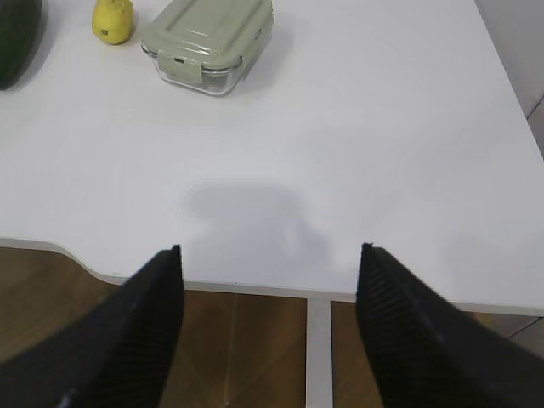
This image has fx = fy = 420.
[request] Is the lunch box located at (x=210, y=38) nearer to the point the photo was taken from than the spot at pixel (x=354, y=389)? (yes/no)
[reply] Yes
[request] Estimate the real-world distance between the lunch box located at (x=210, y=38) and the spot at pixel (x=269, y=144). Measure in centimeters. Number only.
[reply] 11.7
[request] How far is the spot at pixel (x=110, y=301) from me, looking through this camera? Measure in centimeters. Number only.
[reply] 8.8
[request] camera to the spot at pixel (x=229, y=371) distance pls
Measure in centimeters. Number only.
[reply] 114.6
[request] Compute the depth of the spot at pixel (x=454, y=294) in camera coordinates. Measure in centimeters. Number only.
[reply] 33.1
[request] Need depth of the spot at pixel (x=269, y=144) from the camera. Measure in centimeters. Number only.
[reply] 41.1
